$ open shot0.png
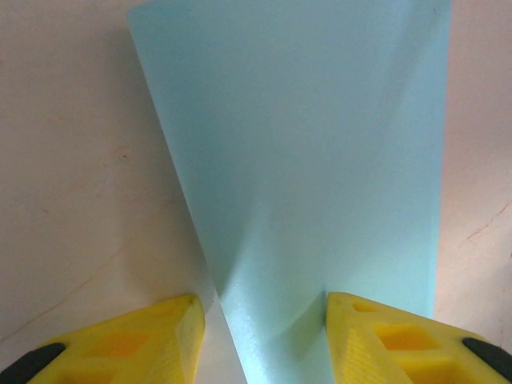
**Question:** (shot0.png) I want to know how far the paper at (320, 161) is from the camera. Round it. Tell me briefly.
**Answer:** Somewhere near 9 centimeters.

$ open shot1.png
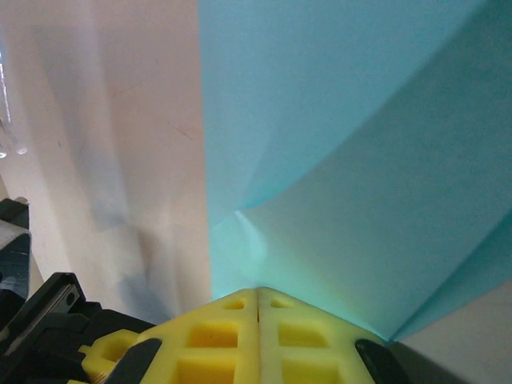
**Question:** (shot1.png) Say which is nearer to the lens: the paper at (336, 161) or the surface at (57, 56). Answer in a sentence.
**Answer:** It's the paper at (336, 161).

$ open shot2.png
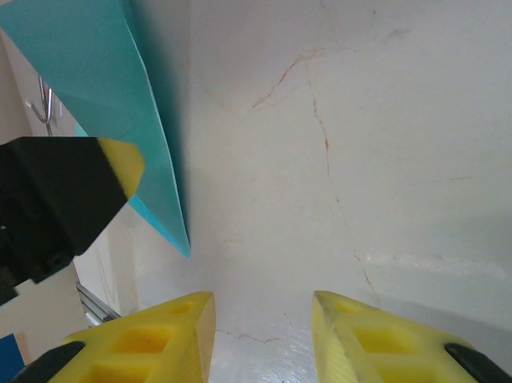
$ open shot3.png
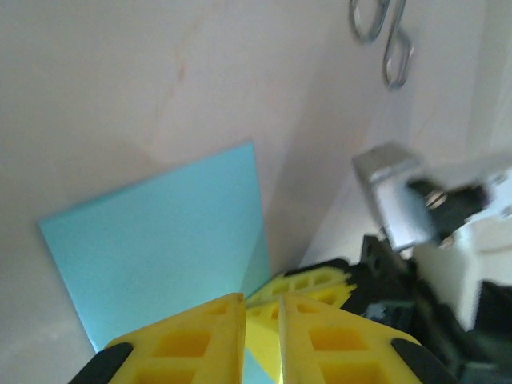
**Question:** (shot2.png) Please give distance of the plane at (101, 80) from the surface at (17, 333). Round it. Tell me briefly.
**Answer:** 67 centimeters or so.

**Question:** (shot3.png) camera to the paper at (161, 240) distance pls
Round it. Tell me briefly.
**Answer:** Estimated at 13 centimeters.

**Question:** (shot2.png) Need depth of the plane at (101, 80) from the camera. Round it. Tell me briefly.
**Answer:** Close to 19 centimeters.

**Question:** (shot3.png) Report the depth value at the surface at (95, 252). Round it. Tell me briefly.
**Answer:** 11 centimeters or so.

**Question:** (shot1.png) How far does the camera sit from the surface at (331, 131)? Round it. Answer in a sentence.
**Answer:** It's roughly 6 centimeters from the lens.

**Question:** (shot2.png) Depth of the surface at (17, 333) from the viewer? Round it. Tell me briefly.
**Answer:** Close to 64 centimeters.

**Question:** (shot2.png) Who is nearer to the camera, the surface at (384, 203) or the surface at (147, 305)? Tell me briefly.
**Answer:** Closer: the surface at (384, 203)

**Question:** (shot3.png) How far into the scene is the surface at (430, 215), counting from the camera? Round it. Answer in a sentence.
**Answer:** The camera is 13 centimeters from the surface at (430, 215).

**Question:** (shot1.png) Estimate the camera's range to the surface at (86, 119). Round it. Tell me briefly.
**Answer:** 15 centimeters from the camera.

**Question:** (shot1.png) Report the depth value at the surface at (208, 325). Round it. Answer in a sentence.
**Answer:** The surface at (208, 325) sits about 7 centimeters away.

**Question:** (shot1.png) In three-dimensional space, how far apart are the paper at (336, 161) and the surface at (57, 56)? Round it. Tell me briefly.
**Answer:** Roughly 16 centimeters.

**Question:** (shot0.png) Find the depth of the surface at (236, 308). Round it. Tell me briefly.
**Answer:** About 9 centimeters from the camera.

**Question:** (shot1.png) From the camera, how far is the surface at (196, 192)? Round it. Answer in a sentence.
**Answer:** The camera is 10 centimeters from the surface at (196, 192).

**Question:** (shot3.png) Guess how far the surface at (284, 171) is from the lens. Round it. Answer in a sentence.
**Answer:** The camera is 18 centimeters from the surface at (284, 171).

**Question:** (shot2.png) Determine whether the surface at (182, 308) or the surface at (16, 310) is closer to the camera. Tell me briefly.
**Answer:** the surface at (182, 308)

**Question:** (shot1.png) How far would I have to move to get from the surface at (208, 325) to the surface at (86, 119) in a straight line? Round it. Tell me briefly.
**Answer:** ~13 centimeters

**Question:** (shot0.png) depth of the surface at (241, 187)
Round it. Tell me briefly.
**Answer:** About 8 centimeters from the camera.

